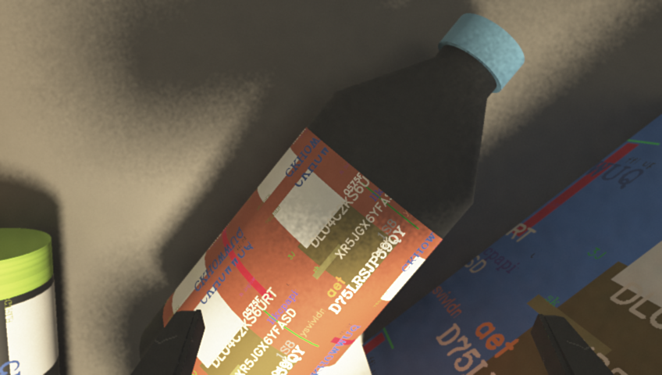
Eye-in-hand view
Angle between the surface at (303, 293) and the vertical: 82°
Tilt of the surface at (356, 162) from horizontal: 29°
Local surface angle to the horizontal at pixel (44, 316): 81°
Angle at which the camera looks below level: 77°
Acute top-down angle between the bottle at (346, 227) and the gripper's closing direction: 51°
